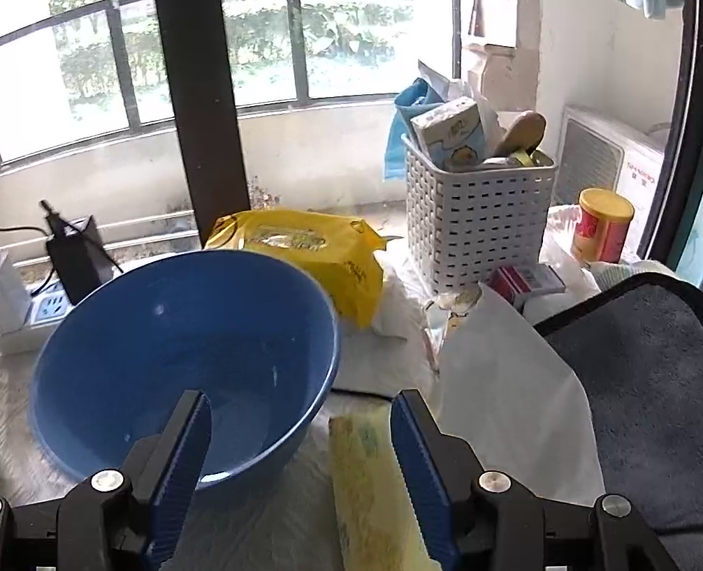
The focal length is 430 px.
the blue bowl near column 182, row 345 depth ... 26.3 centimetres.
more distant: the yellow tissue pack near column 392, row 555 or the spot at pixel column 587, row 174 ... The spot at pixel column 587, row 174.
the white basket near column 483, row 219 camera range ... 29.1 centimetres.
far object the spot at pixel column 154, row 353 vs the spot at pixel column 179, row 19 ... The spot at pixel column 179, row 19.
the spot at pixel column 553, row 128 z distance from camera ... 193.1 centimetres.
